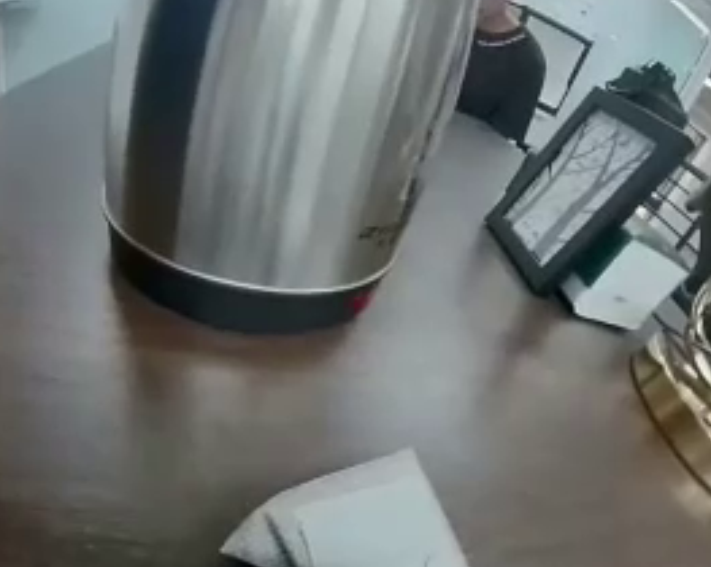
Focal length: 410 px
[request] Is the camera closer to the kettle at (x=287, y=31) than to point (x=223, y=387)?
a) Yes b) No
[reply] a) Yes
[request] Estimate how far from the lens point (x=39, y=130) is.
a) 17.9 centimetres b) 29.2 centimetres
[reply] b) 29.2 centimetres
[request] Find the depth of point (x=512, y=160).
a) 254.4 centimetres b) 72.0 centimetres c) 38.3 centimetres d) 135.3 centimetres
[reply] b) 72.0 centimetres
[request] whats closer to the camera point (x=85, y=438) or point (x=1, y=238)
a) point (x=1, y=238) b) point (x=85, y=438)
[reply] b) point (x=85, y=438)
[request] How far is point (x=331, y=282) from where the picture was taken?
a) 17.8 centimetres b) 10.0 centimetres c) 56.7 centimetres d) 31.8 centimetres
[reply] a) 17.8 centimetres
